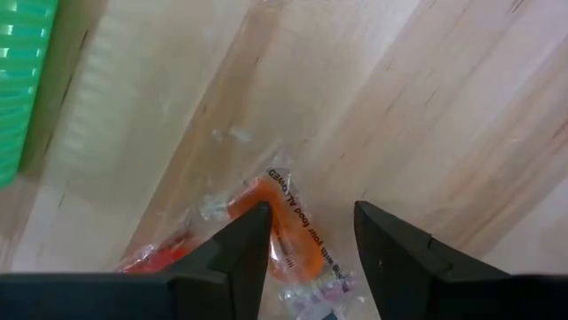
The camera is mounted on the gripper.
Move the jaws to point at the green basket @ column 27, row 14: how far each way in centimeters? Number only. Count right and down as positive.
Answer:
[-8.9, -6.8]
